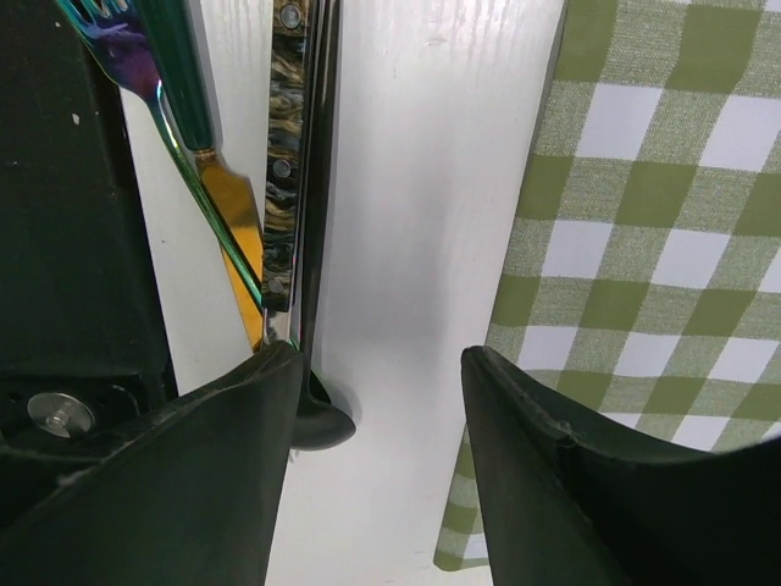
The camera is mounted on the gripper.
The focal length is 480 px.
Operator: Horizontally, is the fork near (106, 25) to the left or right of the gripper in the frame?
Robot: left
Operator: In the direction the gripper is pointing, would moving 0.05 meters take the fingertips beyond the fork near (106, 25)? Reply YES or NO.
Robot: NO
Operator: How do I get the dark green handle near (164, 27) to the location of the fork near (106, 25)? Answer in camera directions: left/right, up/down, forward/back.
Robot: 0.020 meters left / 0.004 meters up / 0.005 meters forward
